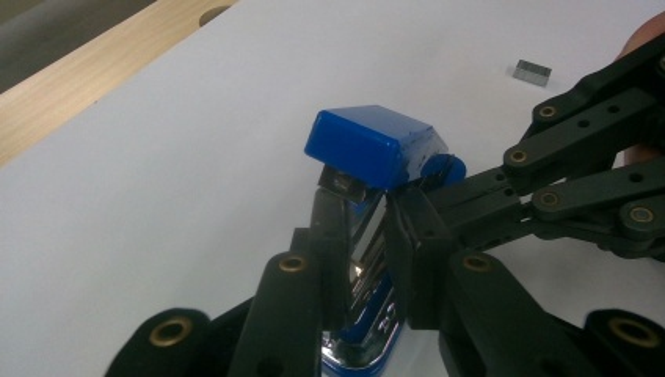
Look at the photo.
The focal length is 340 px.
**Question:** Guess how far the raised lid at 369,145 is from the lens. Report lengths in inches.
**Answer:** It's about 3.3 in away.

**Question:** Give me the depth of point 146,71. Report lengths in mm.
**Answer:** 258 mm, roughly.

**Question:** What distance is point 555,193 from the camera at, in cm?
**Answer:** It's about 10.9 cm away.

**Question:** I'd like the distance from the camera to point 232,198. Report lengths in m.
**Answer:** Depth: 0.197 m.

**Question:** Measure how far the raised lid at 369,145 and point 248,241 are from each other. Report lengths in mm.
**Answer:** Around 120 mm, point to point.

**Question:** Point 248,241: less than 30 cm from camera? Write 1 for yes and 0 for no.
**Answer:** 1

